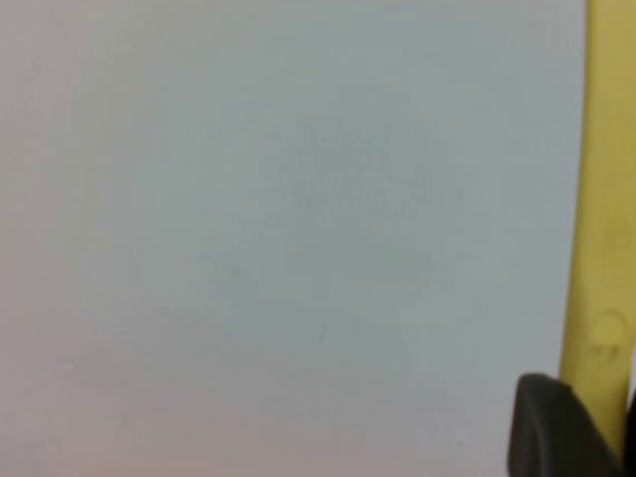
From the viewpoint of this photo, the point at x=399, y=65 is 34 centimetres away.
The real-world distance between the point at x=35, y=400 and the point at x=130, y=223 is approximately 12 centimetres.
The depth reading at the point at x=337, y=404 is 37 centimetres.
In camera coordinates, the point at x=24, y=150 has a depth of 36 centimetres.
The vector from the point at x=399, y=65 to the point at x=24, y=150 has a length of 20 centimetres.
